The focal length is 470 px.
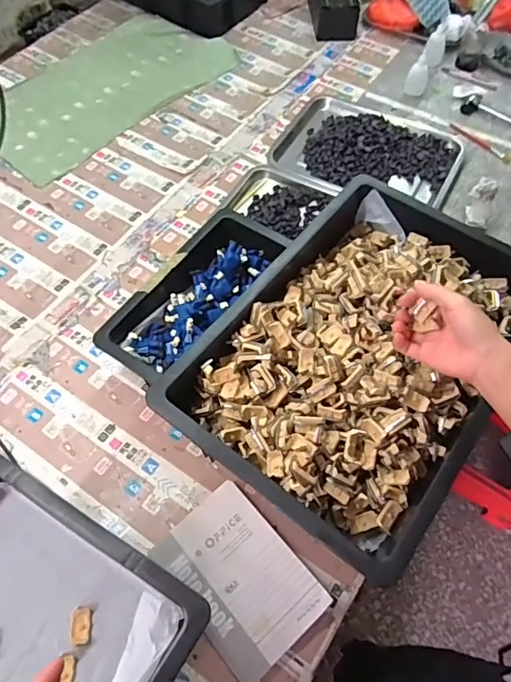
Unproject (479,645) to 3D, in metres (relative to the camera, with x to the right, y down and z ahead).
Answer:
(0.606, 0.826, 1.227)

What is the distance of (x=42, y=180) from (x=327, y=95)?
66.6 centimetres

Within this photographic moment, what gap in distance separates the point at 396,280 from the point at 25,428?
1.862ft

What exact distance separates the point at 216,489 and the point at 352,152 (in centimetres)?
73.6

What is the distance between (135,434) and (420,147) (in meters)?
0.827

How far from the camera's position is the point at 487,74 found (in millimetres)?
1178

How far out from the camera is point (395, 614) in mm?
1254

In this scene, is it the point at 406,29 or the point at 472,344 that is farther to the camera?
the point at 406,29

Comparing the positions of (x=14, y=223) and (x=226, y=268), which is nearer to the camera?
(x=226, y=268)

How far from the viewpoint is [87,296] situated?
83.0cm

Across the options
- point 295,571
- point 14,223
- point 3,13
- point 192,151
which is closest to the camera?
point 295,571

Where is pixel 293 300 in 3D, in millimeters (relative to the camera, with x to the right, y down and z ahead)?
(49, -52, 618)

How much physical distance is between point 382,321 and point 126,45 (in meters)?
1.084

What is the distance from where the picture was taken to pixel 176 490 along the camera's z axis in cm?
64.9

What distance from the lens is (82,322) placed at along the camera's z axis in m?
0.799

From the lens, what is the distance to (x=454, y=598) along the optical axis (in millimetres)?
1279

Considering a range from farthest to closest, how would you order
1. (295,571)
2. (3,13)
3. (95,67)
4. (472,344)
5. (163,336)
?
(3,13), (95,67), (163,336), (295,571), (472,344)

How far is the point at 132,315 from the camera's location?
27.75 inches

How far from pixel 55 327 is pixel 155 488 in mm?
328

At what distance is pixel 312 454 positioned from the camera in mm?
484

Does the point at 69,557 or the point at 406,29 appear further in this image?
the point at 406,29

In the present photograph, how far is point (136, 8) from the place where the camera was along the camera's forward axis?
4.349 feet

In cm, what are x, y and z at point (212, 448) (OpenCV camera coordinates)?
(-4.4, 11.3, 48.8)
